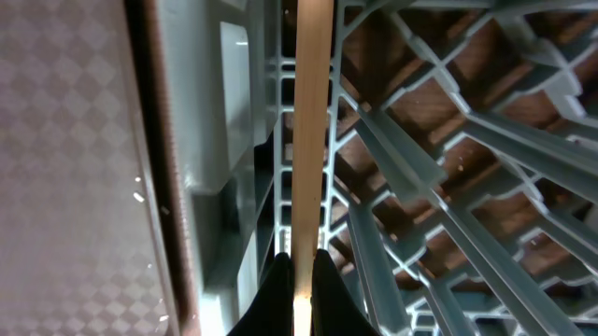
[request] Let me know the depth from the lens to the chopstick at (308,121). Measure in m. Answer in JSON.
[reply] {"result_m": 0.075}
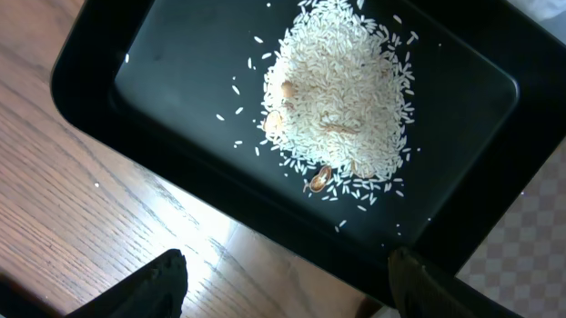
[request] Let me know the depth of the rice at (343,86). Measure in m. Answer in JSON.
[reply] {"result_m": 0.198}
